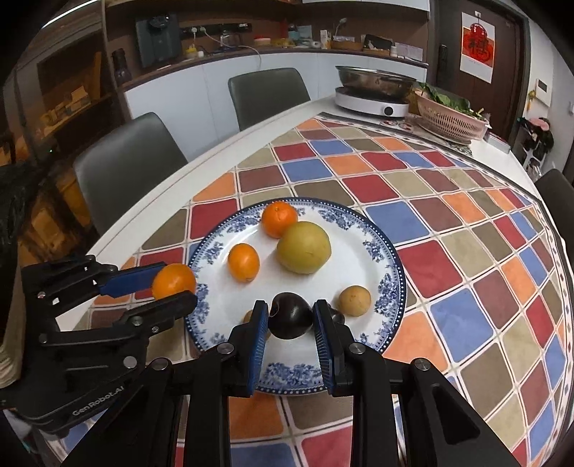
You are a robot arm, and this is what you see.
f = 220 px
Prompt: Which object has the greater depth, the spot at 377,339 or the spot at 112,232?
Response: The spot at 112,232

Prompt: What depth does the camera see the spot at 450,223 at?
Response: 251 mm

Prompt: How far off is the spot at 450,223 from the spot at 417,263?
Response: 105 mm

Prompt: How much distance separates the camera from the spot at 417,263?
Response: 215 mm

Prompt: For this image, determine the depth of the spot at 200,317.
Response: 181 mm

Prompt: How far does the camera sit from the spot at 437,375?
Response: 56 mm

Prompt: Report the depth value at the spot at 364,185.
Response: 311 mm

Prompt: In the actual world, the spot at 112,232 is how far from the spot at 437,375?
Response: 429 mm

